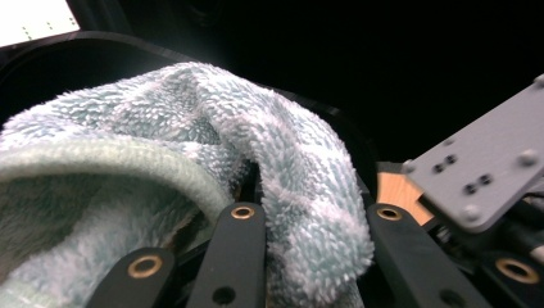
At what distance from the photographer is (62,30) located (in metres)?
1.380

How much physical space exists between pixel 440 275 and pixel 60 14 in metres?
1.827

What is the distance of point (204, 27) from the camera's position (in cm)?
126.9

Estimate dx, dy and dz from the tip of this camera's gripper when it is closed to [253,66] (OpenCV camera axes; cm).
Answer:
(-9.5, -40.7, 114.3)

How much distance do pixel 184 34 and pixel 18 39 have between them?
2.507ft

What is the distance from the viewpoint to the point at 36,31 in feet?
4.312

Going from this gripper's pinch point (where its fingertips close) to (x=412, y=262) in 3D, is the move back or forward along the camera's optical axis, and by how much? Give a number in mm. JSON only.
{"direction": "back", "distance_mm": 58}

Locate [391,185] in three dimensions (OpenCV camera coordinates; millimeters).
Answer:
(161, 42, 375)

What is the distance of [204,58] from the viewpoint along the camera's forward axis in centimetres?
135.6

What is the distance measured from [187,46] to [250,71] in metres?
0.332

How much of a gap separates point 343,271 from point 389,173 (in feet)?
1.196

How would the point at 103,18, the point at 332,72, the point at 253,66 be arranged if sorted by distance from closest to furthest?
the point at 332,72
the point at 253,66
the point at 103,18

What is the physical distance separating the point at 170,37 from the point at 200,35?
0.139m

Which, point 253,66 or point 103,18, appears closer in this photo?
point 253,66

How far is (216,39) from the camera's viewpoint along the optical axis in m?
1.273

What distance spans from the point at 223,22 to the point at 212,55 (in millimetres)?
173

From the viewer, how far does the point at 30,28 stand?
4.255ft

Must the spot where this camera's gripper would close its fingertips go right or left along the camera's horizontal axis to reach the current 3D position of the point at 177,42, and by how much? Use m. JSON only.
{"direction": "left", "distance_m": 0.451}

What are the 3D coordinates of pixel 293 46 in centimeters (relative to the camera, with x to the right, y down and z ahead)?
(8.4, -43.4, 112.0)

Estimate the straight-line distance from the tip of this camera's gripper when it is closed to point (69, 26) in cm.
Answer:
176.7

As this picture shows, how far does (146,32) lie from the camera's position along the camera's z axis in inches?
48.56

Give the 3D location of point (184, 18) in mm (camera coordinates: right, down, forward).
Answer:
(-401, -618, 1259)

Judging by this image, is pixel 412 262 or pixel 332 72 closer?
pixel 412 262

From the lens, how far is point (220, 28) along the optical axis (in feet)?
4.059

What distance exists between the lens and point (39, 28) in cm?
131.8

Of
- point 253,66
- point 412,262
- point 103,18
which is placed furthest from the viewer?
point 103,18

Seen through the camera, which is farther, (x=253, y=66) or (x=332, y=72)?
(x=253, y=66)
